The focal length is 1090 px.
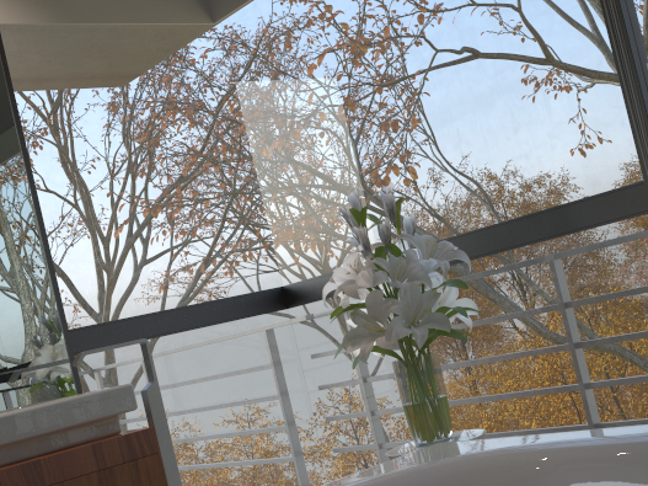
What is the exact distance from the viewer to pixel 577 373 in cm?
685

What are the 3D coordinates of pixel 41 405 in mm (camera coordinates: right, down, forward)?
(-845, 486, 3264)

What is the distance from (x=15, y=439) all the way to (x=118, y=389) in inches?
14.4

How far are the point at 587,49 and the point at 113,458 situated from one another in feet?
9.91

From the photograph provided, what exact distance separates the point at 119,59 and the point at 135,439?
743 centimetres

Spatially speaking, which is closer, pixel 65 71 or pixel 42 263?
pixel 42 263

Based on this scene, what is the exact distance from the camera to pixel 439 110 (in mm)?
5823

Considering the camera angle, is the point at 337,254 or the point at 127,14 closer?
the point at 127,14

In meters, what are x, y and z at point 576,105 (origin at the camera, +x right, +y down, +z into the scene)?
(1.18, -0.64, 5.09)

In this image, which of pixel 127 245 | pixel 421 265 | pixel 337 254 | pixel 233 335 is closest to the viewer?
pixel 421 265

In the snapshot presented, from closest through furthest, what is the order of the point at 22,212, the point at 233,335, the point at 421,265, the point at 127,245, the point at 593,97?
1. the point at 421,265
2. the point at 22,212
3. the point at 593,97
4. the point at 233,335
5. the point at 127,245

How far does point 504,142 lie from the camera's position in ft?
18.2

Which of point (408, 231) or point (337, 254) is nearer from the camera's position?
point (408, 231)

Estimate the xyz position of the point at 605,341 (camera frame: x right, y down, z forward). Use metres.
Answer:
(1.73, 0.60, 6.65)

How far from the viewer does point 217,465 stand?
9301 millimetres

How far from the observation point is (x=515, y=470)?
252 centimetres

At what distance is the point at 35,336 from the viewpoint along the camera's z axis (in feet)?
12.2

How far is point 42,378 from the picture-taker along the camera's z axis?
12.2 ft

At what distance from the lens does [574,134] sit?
17.0 ft

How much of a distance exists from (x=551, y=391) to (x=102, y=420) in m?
4.33

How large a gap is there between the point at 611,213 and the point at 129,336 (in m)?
1.79

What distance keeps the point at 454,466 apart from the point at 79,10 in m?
2.37

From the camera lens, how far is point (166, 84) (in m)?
25.6
